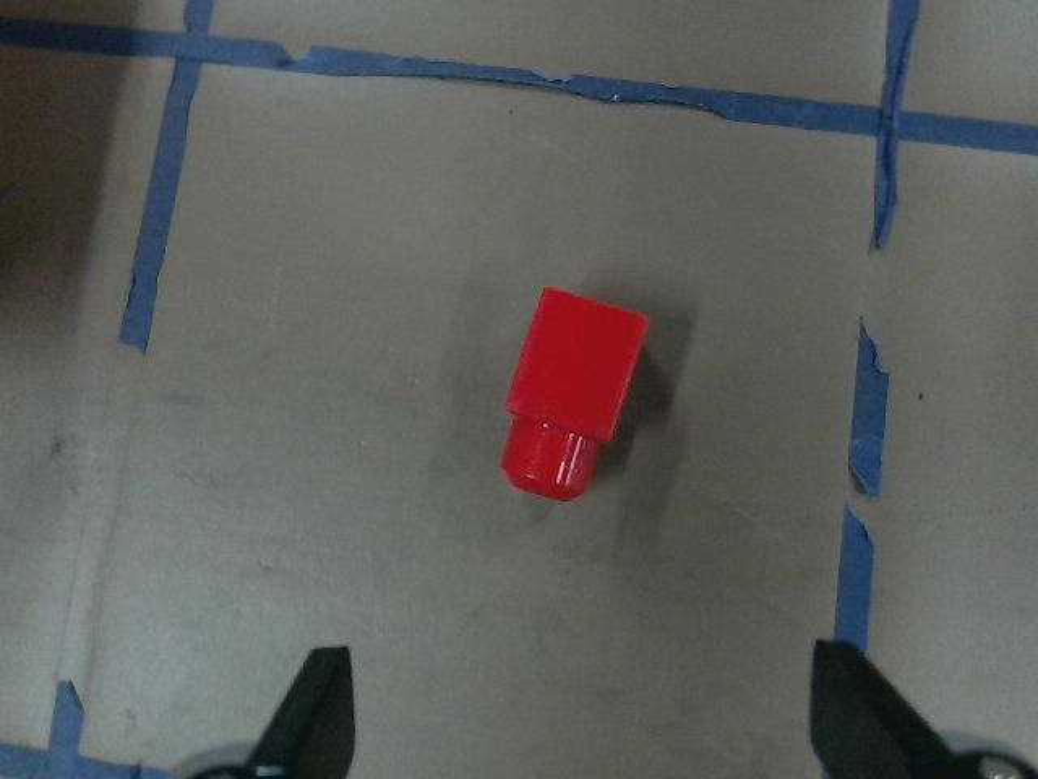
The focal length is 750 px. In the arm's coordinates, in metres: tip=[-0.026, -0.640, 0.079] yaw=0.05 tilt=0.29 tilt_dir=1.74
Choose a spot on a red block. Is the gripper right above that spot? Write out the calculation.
Red block: at (574, 372)
Where the gripper would land: (571, 617)
Offset right in the picture ≈ 0.003 m
Offset up in the picture ≈ 0.069 m
Picture right, in the arm's axes = (cos(yaw), sin(yaw)) = (cos(0.05), sin(0.05)) = (0.999, 0.050)
Picture up, in the arm's axes = (-sin(yaw), cos(yaw)) = (-0.050, 0.999)
Move = offset right × picture right + offset up × picture up = 0.003 × (0.999, 0.050) + 0.069 × (-0.050, 0.999) = (0.000, 0.069) m
New position = tip + move = (-0.026, -0.640) + (0.000, 0.069) = (-0.026, -0.571) m
Length of the move = √(0.000² + 0.069²) = 0.069 m
Lined up (within 0.02 m)? 0.069 ≥ 0.02, so no
